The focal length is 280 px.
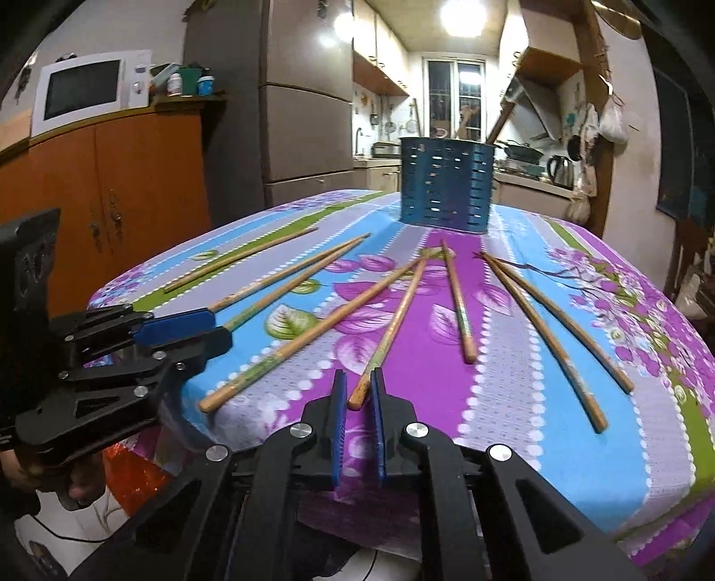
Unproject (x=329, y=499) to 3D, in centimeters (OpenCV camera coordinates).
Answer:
(-1.0, 7.5, 8.6)

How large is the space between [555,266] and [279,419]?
0.33 meters

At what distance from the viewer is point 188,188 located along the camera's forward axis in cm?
75.1

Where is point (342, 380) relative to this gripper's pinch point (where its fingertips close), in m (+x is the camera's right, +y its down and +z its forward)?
(-0.007, -0.005, -0.016)

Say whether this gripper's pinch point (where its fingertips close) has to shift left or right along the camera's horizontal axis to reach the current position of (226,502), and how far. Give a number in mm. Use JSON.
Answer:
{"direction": "left", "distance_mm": 34}

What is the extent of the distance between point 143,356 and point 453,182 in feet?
1.33

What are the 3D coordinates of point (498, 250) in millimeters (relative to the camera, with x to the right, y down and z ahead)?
(179, -68, 310)

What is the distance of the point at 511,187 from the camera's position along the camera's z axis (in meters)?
1.26

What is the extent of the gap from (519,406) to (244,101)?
40.99 inches

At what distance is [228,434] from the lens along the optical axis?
116mm

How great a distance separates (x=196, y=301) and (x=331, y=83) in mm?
1118

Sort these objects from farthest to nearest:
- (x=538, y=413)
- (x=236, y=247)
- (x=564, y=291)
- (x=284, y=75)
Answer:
(x=284, y=75) > (x=236, y=247) > (x=564, y=291) > (x=538, y=413)

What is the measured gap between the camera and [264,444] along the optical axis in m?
0.07

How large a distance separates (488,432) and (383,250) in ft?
0.77

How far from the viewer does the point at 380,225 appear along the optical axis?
1.318ft

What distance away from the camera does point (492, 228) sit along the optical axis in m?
0.41

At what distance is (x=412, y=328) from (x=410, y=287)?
0.06 metres

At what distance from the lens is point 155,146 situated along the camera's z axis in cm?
57.2

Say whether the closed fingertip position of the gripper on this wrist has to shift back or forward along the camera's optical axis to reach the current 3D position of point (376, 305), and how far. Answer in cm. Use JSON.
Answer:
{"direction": "forward", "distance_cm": 7.2}

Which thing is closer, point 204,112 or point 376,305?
point 376,305

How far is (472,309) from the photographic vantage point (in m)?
0.19

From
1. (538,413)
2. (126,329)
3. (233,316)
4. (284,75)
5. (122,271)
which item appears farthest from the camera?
(284,75)

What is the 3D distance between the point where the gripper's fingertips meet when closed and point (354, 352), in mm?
29

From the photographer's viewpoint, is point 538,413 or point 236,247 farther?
point 236,247

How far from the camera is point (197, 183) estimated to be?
2.550ft

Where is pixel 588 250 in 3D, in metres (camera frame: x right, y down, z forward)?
(0.406, -0.094, 0.348)

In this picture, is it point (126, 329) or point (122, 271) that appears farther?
point (122, 271)
